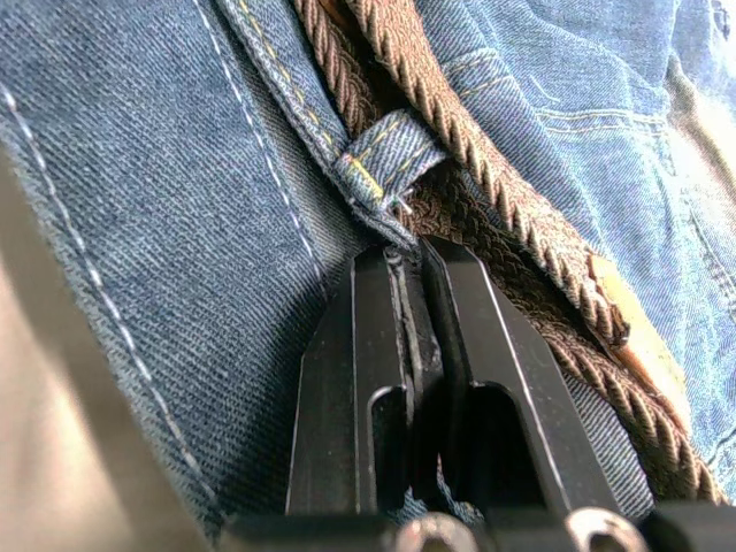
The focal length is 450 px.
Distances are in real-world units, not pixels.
the spot at x=219, y=490 ↔ the spot at x=458, y=135 distance - 7.5 cm
the spot at x=603, y=47 depth (from camera) - 16.8 cm
which farther the spot at x=616, y=250 vs the spot at x=30, y=327 - the spot at x=616, y=250
direct distance the spot at x=30, y=327–the spot at x=603, y=47 - 19.3 cm
the spot at x=616, y=250 ↔ the spot at x=192, y=406 distance - 13.0 cm
